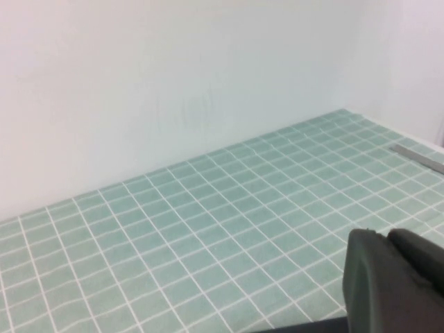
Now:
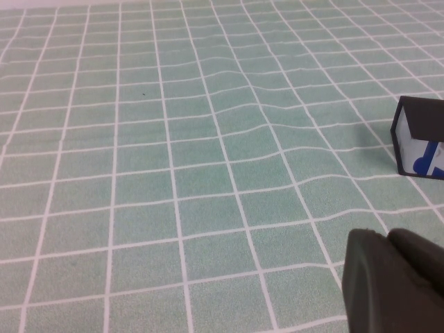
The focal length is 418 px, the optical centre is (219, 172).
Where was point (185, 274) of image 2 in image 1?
out of view
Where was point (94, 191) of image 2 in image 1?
out of view
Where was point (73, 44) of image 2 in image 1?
out of view
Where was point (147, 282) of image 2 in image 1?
out of view
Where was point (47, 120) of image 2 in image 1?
out of view
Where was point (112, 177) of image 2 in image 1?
out of view
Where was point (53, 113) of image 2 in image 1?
out of view
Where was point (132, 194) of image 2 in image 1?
out of view
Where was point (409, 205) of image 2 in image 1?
out of view
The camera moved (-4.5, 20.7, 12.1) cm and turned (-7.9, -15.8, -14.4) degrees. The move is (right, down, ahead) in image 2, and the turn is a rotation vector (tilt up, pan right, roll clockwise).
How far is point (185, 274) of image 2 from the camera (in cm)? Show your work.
Same point in image 1: out of view, so can't triangulate
Depth ≈ 27.7 cm
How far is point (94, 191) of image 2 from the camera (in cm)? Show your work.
Same point in image 1: out of view, so can't triangulate
Depth ≈ 34.1 cm
